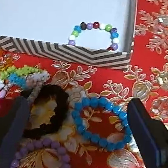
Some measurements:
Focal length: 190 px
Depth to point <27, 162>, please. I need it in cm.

I'd say 18.9 centimeters.

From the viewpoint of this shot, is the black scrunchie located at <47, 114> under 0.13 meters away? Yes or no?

no

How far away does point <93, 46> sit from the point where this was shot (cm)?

It's 25.2 centimeters away.

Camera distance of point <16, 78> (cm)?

About 22.7 centimeters.

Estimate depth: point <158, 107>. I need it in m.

The depth is 0.209 meters.

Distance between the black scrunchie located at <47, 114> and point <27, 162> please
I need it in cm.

approx 6.0 centimeters

